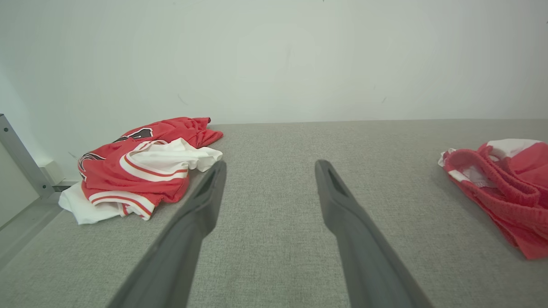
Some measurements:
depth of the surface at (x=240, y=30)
about 56.4 cm

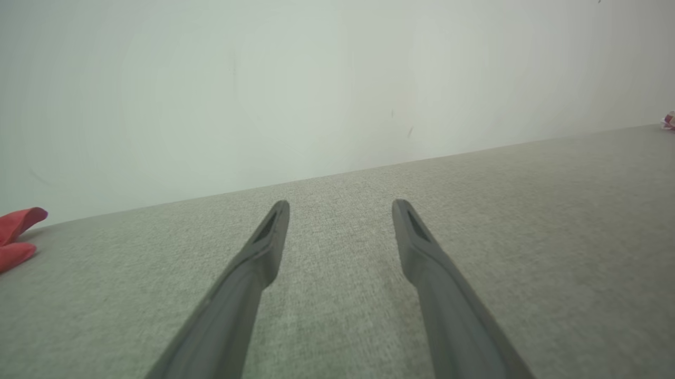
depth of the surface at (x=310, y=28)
about 35.2 cm

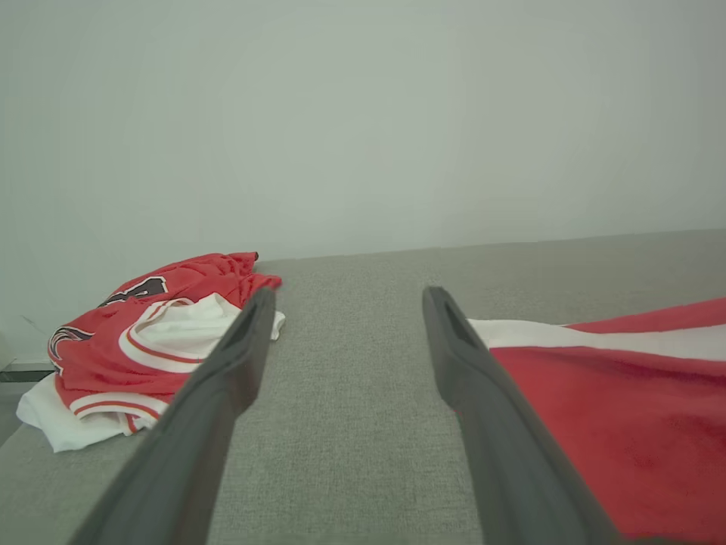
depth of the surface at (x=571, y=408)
about 22.7 cm

